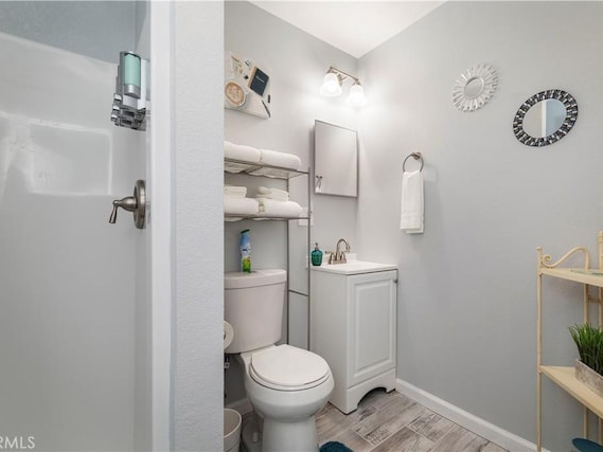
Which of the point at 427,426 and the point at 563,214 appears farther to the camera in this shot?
the point at 427,426

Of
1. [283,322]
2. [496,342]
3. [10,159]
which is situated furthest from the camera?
[283,322]

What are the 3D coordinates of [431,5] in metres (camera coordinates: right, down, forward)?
(0.80, -1.35, 1.72)

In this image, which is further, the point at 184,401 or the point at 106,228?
the point at 106,228

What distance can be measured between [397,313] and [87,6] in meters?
2.30

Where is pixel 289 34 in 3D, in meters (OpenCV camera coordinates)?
(-0.08, -1.30, 1.92)

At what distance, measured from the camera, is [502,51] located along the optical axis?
1.44 m

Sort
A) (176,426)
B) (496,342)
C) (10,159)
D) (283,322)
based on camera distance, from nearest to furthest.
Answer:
(176,426)
(10,159)
(496,342)
(283,322)

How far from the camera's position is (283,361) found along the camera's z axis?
1.34 m

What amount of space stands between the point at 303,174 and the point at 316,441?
138 centimetres

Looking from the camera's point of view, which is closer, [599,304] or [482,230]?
[599,304]

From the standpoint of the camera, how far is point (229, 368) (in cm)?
163

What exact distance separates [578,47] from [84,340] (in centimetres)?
247

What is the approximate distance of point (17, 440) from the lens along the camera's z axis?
110 centimetres

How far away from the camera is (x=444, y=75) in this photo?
1687mm

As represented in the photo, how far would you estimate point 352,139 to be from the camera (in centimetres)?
219

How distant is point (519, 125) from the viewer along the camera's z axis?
137cm

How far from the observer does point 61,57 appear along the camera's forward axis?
1186 millimetres

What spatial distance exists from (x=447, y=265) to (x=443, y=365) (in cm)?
60

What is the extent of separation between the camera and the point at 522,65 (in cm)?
137

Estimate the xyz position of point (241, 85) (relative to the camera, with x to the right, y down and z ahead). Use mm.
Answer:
(-356, -835, 1680)

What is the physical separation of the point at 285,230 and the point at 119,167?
38.1 inches

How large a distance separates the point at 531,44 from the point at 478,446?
1.99 metres
